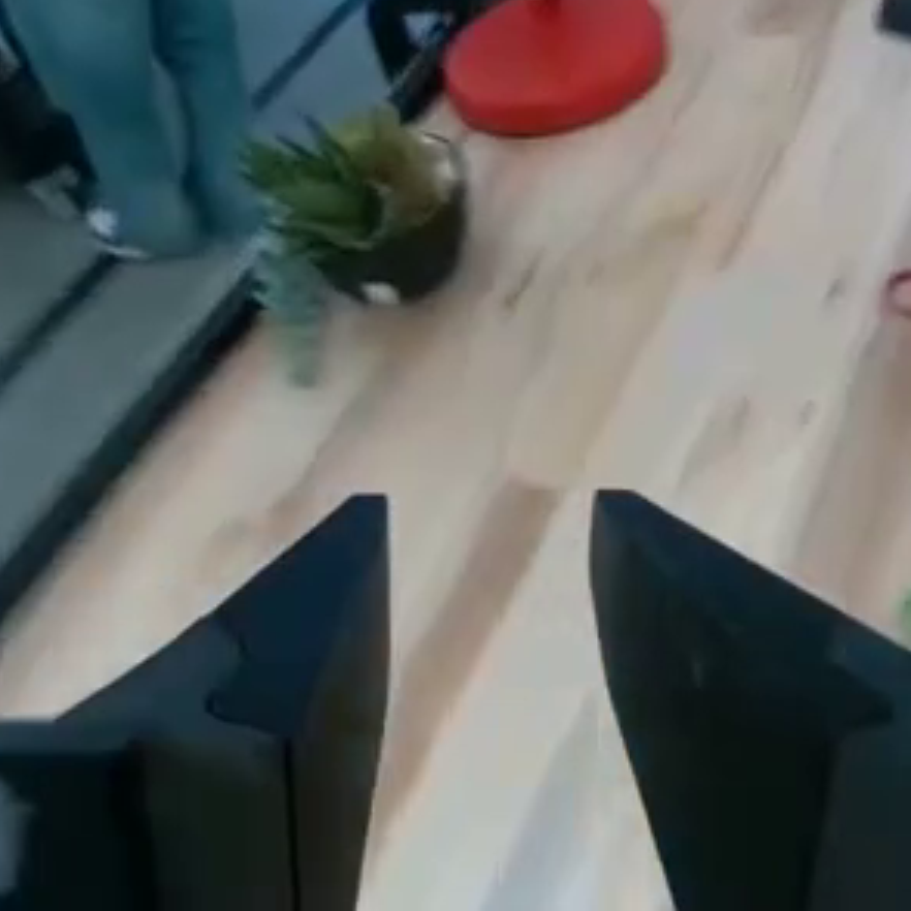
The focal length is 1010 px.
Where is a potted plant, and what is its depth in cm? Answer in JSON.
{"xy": [360, 184], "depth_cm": 49.7}
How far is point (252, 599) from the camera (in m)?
0.08
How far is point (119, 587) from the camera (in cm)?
48.7
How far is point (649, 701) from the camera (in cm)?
8.8
